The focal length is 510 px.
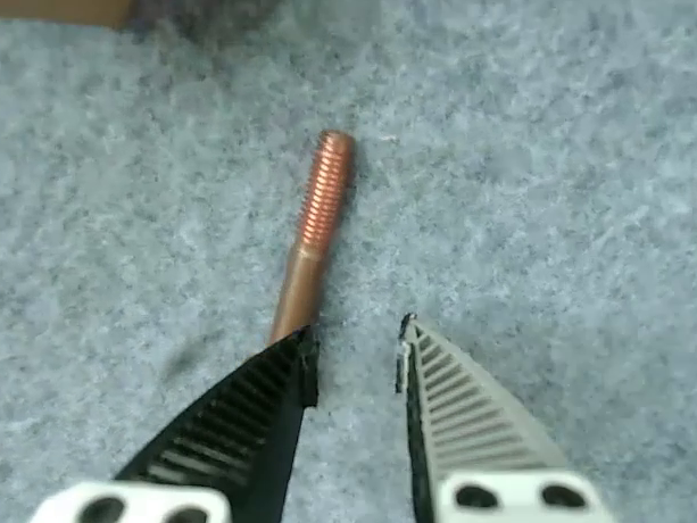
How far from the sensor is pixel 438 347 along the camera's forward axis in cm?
11.5

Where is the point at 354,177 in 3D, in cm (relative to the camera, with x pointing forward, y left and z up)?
(12.9, -0.1, 2.1)

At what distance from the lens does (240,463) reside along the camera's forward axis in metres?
0.086

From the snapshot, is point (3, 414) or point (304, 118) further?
point (3, 414)

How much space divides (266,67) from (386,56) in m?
0.028

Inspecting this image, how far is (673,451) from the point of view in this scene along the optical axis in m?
0.151

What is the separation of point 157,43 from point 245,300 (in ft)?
0.223

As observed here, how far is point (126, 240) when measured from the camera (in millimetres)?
139

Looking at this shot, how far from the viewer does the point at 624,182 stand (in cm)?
12.4

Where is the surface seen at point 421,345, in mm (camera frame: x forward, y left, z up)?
(117, -17, -19)

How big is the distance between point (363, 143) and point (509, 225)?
0.042 meters

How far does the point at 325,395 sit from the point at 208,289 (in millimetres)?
46

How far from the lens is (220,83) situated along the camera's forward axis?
0.123 meters

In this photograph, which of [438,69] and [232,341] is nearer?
[438,69]

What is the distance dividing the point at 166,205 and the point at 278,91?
0.138 feet

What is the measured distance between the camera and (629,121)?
119 millimetres

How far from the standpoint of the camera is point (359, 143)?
4.94 inches

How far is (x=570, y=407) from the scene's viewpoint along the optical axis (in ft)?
0.484

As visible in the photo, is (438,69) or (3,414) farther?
(3,414)

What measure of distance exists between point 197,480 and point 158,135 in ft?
0.277

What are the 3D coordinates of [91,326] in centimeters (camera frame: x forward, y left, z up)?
(15.0, 7.5, -1.9)
